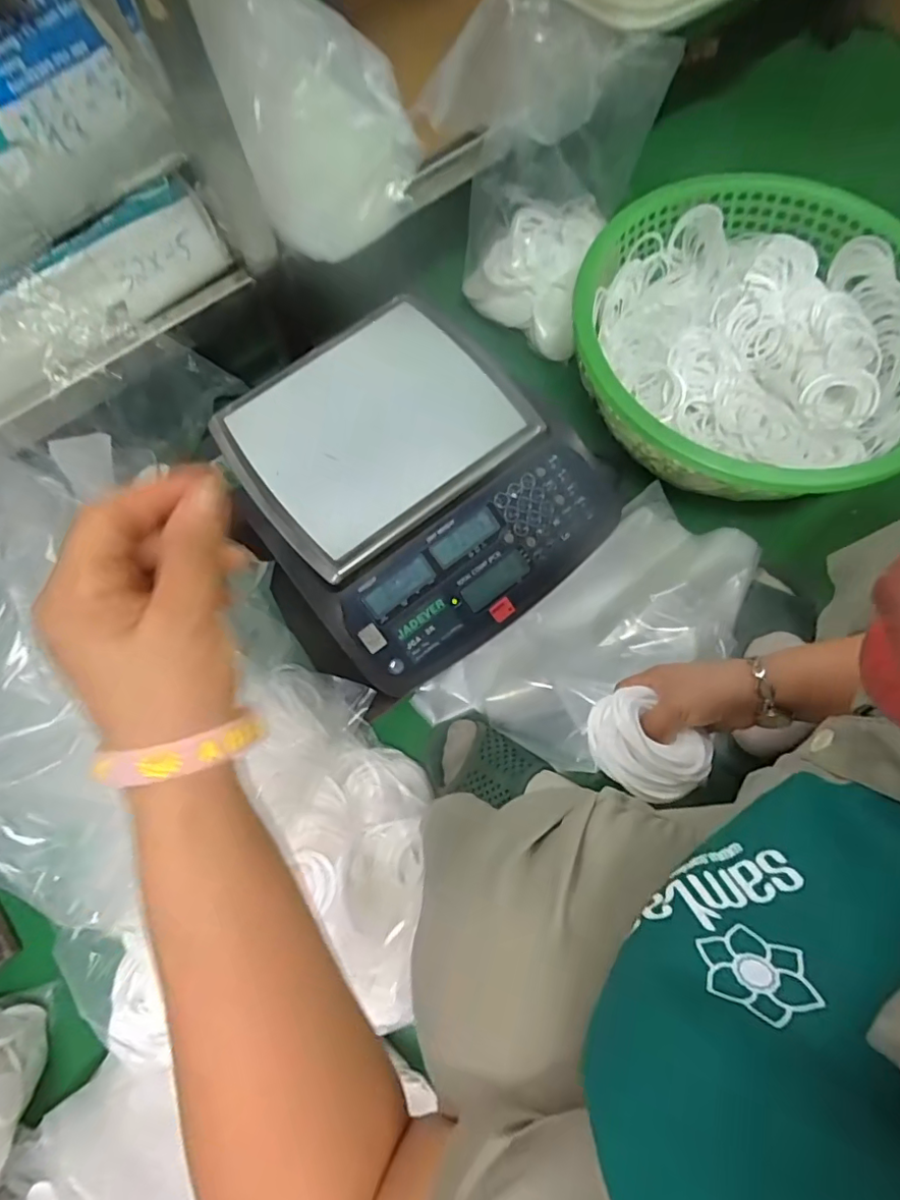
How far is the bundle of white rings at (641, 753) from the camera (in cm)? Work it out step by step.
Opposite edges: (593, 705), (697, 787)
Actual size ~ 10.4 cm
Size in the image = sqrt((697 - 593)**2 + (787 - 705)**2) = 132 px
Focal length ~ 570 px
Distance = focal length * actual size / size in the image = 570 * 10.4 / 132 = 44.9 cm
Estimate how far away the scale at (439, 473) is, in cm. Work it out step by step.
Opposite edges: (292, 630), (581, 442)
Actual size ~ 37.7 cm
Size in the image = sqrt((581 - 292)**2 + (630 - 442)**2) = 345 px
Distance = focal length * actual size / size in the image = 570 * 37.7 / 345 = 62.3 cm
